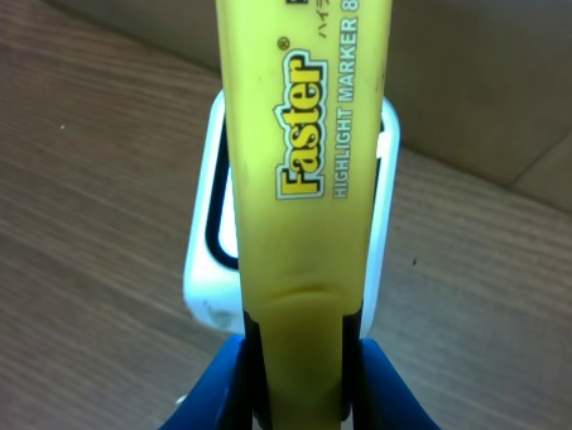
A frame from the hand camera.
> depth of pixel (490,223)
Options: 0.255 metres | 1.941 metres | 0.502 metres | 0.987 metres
0.255 metres
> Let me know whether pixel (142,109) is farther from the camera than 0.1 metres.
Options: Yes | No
Yes
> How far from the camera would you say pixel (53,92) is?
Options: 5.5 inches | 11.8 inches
11.8 inches
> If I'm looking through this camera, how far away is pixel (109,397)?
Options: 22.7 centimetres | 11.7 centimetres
22.7 centimetres
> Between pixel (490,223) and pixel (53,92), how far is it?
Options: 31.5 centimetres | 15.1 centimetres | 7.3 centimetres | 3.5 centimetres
31.5 centimetres
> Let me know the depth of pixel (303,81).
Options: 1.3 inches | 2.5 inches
2.5 inches
